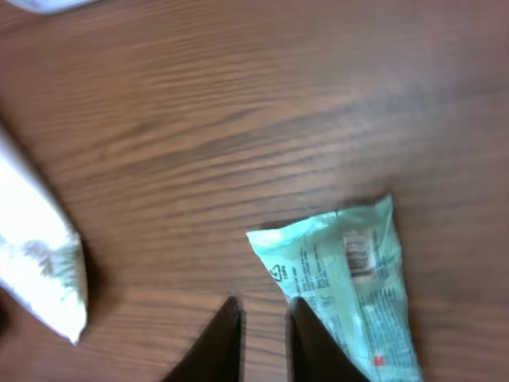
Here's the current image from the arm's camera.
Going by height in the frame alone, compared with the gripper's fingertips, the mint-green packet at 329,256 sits higher.
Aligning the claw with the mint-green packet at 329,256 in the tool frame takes 3.5 centimeters to the right and 3.9 centimeters down.
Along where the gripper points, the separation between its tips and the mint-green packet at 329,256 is 8.2 centimeters.
